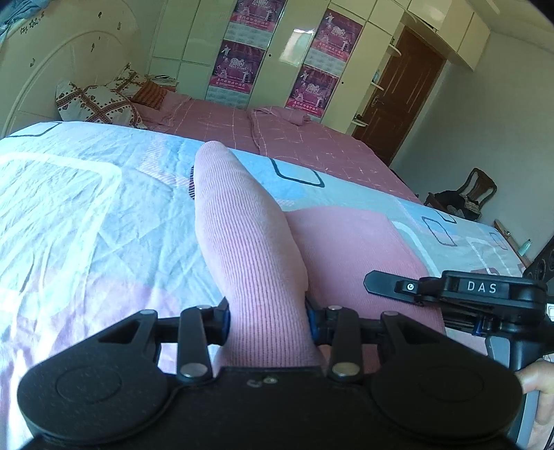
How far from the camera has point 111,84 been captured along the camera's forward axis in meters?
1.03

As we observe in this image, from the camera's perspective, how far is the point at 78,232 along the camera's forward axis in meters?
0.22

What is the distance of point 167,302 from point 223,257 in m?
0.11

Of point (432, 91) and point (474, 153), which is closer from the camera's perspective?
point (474, 153)

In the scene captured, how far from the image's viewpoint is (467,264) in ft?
1.72

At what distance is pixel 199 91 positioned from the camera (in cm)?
201.2

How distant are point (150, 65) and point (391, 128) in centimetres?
304.1

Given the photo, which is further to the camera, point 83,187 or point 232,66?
point 232,66

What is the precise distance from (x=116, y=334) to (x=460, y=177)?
331.5cm

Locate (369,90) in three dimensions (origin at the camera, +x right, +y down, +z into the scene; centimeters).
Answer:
(115.8, -171.9, 255.2)

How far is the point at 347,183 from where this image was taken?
1.870 feet

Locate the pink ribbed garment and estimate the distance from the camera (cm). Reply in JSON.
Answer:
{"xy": [249, 242], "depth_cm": 14.1}

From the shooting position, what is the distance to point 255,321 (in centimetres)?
11.3

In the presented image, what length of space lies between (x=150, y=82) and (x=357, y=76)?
1.92 m

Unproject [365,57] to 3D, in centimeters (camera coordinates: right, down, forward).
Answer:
(92.1, -173.7, 196.7)

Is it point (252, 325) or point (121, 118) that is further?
point (121, 118)

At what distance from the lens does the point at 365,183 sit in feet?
4.09

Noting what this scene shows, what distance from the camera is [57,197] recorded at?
0.762 feet
